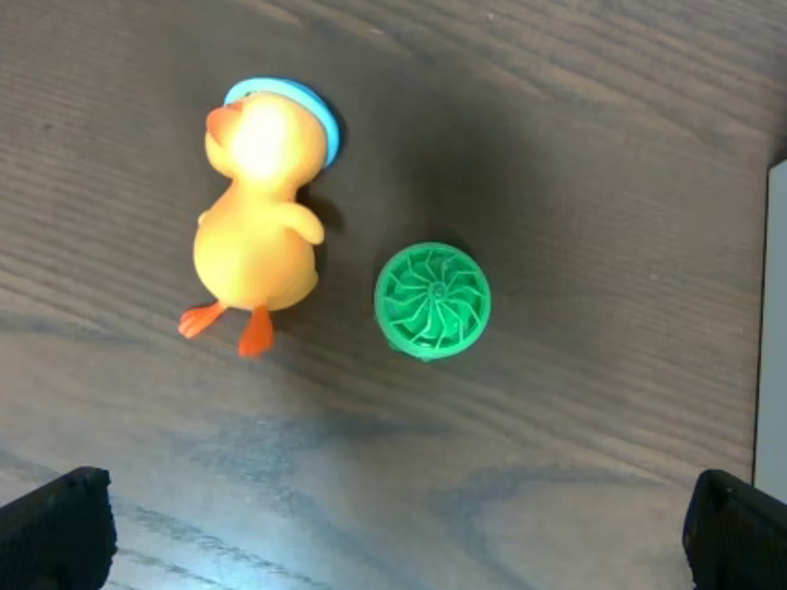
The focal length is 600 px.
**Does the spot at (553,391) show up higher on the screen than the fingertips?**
Yes.

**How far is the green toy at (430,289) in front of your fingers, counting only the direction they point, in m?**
~0.165 meters.

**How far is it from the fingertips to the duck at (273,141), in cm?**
~19.1 centimeters.

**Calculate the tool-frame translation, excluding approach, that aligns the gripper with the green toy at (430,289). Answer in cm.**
1.7 centimeters to the right, 4.3 centimeters down.

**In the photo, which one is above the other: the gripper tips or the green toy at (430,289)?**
The green toy at (430,289).

